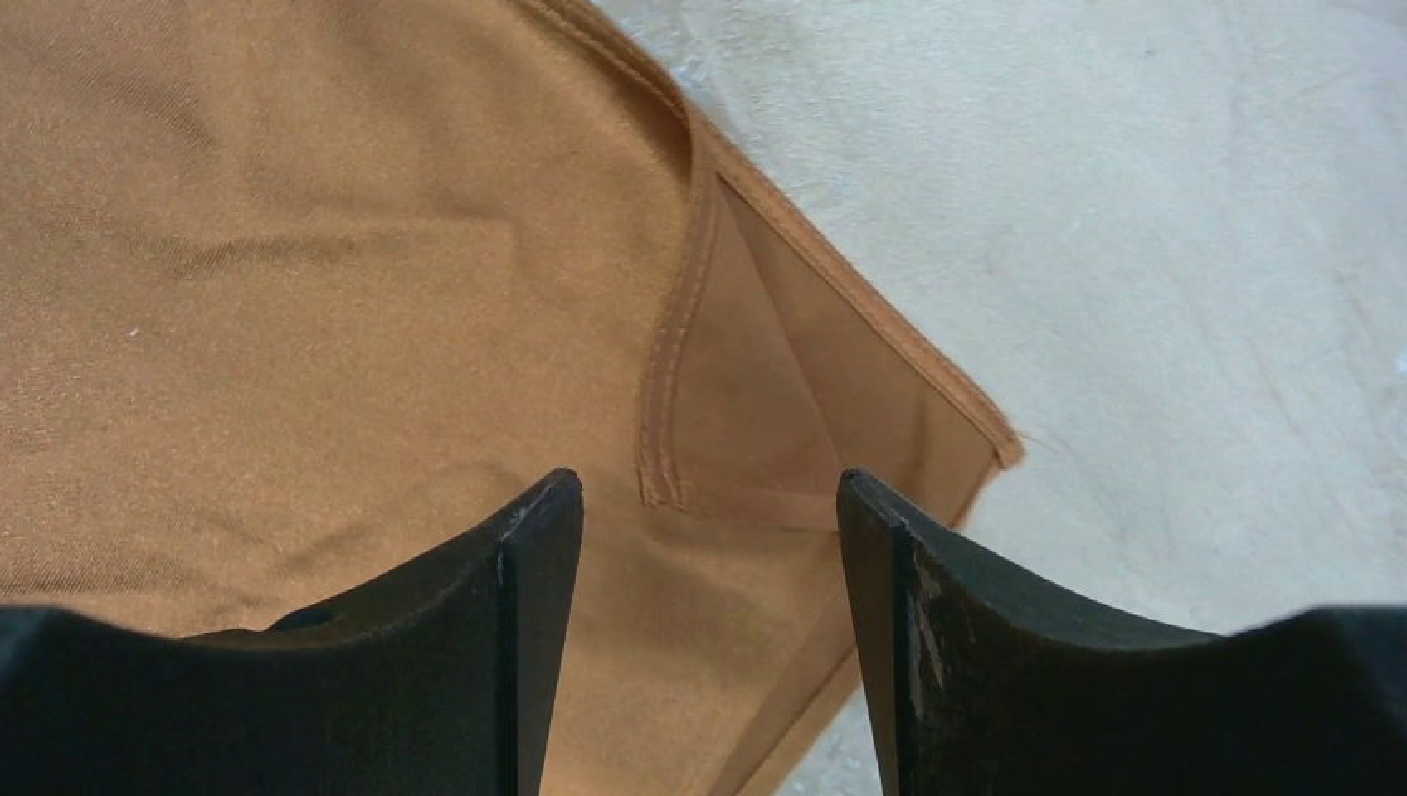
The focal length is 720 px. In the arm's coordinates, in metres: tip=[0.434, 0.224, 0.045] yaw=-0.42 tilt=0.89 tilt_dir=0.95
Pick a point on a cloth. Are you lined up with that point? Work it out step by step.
Cloth: at (412, 269)
Where the gripper would land if it went straight down: (678, 466)
Error right in the picture: about -0.062 m
Error up in the picture: about 0.047 m
Picture right, in the arm's axes = (cos(yaw), sin(yaw)) = (cos(-0.42), sin(-0.42)) = (0.913, -0.408)
Picture up, in the arm's axes = (-sin(yaw), cos(yaw)) = (0.408, 0.913)
Move = error right * picture right + error up * picture up = -0.062 * (0.913, -0.408) + 0.047 * (0.408, 0.913) = (-0.037, 0.068) m
New position = tip + move = (0.434, 0.224) + (-0.037, 0.068) = (0.397, 0.292) m
Length of the move = sqrt((-0.037)^2 + 0.068^2) = 0.077 m
Lined up (within 0.02 m)? 0.077 >= 0.02, so no
